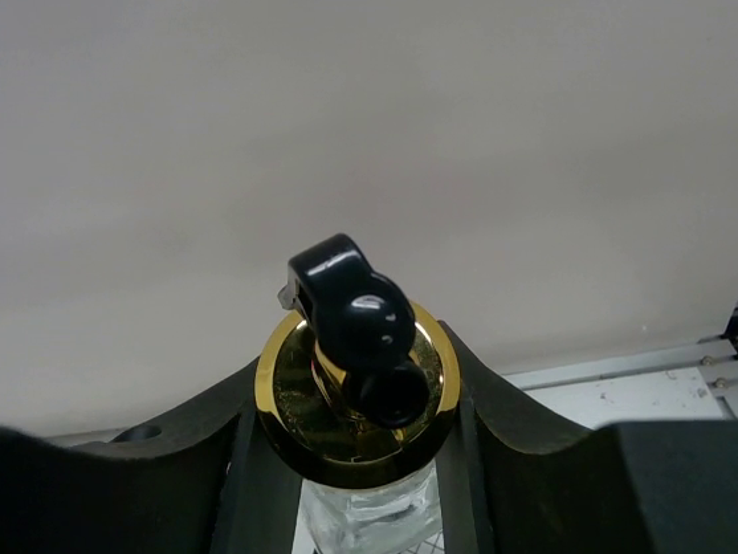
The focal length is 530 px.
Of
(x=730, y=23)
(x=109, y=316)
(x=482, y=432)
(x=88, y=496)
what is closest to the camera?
(x=88, y=496)

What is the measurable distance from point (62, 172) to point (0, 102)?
0.198 ft

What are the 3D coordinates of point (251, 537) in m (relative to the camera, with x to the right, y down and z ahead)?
(-0.018, 0.040, 0.082)

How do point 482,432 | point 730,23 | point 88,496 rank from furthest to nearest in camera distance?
point 730,23, point 482,432, point 88,496

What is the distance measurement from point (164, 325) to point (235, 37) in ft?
1.004

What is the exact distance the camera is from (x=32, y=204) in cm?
42.3

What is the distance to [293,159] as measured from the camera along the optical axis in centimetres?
40.4

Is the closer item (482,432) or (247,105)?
(482,432)

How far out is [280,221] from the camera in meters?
0.447

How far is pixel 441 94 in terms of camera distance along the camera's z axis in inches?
14.60

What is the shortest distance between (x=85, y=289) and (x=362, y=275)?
475 millimetres

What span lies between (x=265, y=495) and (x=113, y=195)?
39.1 cm

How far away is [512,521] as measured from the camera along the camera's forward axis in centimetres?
5.8

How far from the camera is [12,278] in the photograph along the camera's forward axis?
48.0 centimetres

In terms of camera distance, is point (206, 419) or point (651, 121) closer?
point (206, 419)

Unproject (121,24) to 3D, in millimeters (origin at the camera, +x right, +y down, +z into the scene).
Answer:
(-155, -158, 328)

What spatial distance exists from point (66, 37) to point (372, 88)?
198mm

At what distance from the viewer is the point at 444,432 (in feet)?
0.324

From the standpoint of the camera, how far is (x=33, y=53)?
1.112 feet

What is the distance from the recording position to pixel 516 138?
39.9 cm

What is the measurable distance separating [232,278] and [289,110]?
0.182m

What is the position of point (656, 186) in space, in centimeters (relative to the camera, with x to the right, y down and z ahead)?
(24.8, -7.8, 43.7)

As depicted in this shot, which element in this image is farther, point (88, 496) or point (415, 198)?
point (415, 198)
